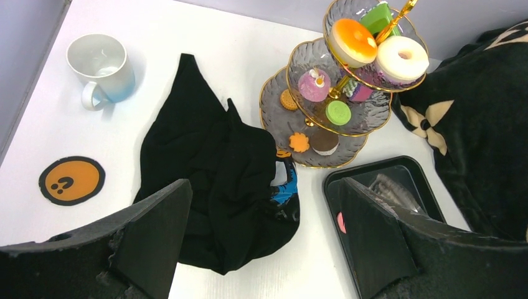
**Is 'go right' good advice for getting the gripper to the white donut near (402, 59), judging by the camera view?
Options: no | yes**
yes

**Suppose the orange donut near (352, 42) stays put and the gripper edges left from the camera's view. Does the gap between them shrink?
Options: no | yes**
no

